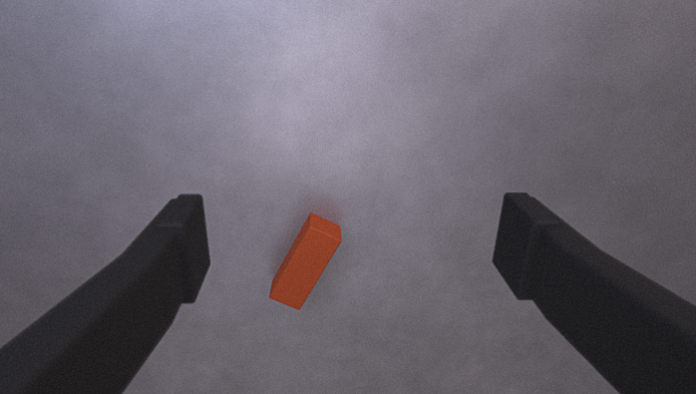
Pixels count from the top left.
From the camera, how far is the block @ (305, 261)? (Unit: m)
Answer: roughly 0.338 meters
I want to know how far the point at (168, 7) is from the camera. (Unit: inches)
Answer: roughly 11.1 inches
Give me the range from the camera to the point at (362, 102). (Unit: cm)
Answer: roughly 31.5 centimeters
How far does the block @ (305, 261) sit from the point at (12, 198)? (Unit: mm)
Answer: roughly 238 millimeters
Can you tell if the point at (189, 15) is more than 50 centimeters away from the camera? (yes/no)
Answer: no
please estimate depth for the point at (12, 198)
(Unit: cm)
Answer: roughly 32.9 centimeters
